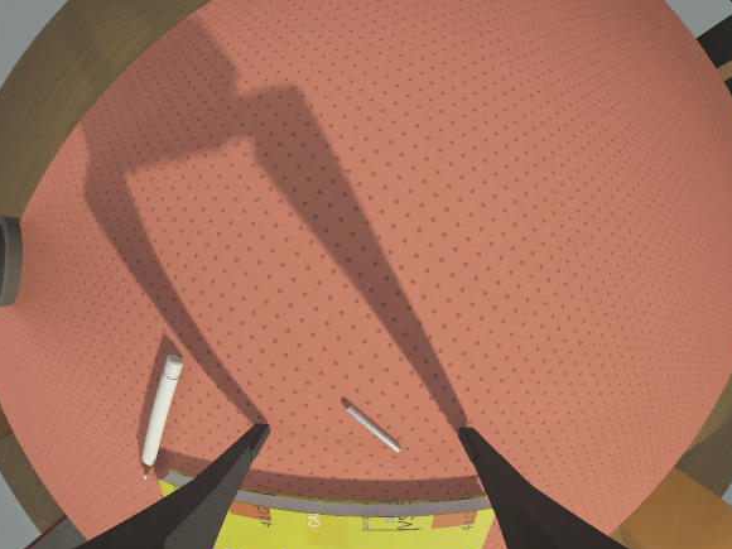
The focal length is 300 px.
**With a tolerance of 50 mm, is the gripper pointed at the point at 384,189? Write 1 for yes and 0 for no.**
0

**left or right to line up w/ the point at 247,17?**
left

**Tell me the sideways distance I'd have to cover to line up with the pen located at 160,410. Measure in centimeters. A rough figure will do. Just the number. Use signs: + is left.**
12

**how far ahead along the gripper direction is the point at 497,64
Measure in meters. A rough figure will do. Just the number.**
0.01

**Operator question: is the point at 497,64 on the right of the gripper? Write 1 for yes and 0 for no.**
1

